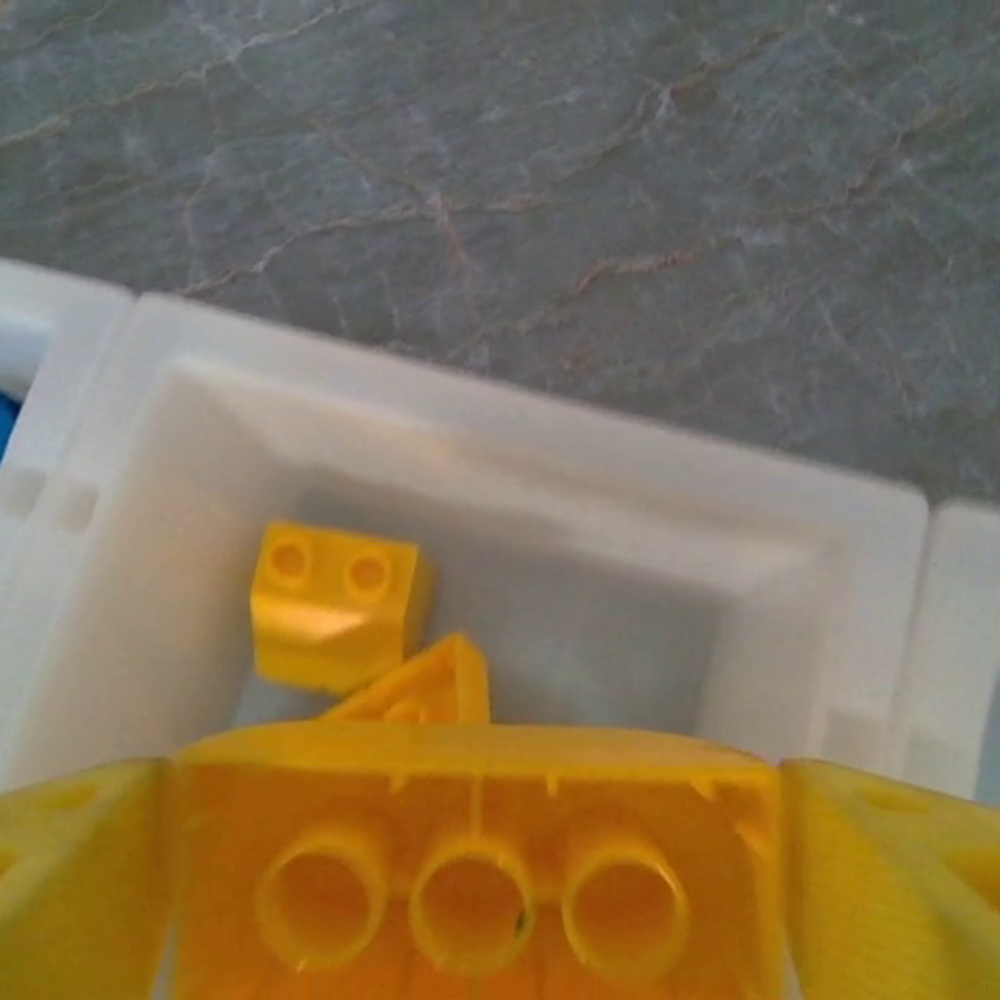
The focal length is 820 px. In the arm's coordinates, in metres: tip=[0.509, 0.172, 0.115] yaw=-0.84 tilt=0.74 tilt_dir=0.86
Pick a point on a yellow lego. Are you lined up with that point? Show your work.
Yellow lego: at (478, 834)
Where the gripper would land if lowered straight down: (478, 799)
Error right in the picture ≈ 0.002 m
Error up in the picture ≈ -0.002 m
Picture right, in the arm's axes = (cos(yaw), sin(yaw)) = (cos(-0.84), sin(-0.84)) = (0.667, -0.745)
Picture up, in the arm's axes = (-sin(yaw), cos(yaw)) = (0.745, 0.667)
Move = error right × picture right + error up × picture up = 0.002 × (0.667, -0.745) + (-0.002) × (0.745, 0.667) = (0.000, -0.003) m
Target = tip + move = (0.509, 0.172) + (0.000, -0.003) = (0.509, 0.169) m
Length of the move = √(0.000² + (-0.003)²) = 0.003 m
Lined up (within 0.02 m)? 0.003 < 0.02, so yes
